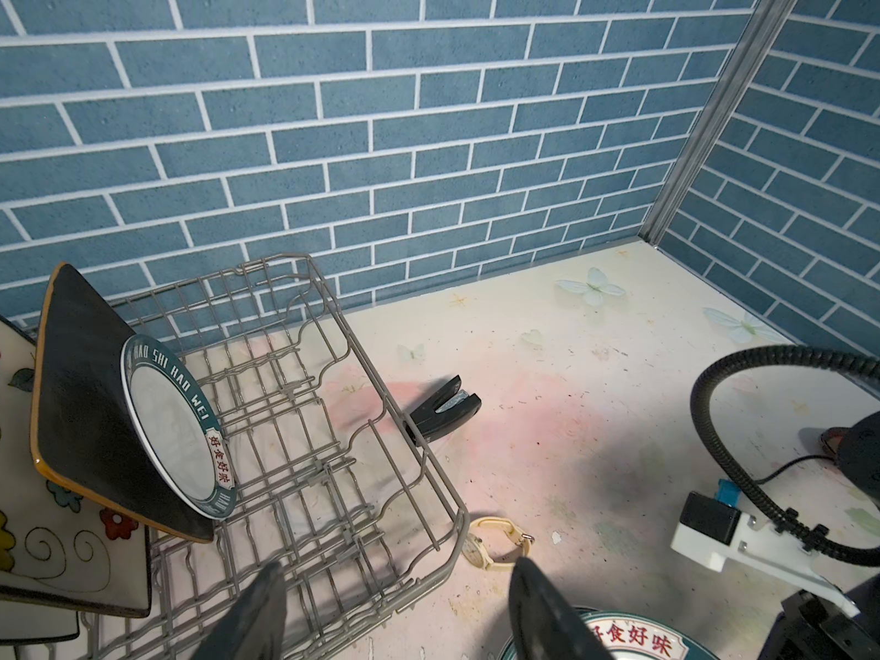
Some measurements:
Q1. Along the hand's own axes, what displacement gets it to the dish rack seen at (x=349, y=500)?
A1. 5.3 cm left, 22.6 cm down and 22.8 cm forward

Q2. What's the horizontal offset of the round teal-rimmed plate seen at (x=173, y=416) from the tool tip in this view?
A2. 21.6 cm left

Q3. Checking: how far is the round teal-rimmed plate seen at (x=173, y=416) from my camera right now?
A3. 35.7 cm

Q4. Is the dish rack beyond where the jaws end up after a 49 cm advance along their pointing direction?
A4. no

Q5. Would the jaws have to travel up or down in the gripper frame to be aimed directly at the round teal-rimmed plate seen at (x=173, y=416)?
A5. down

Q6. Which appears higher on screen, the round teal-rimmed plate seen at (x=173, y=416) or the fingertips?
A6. the round teal-rimmed plate seen at (x=173, y=416)

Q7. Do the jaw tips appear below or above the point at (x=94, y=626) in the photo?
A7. above

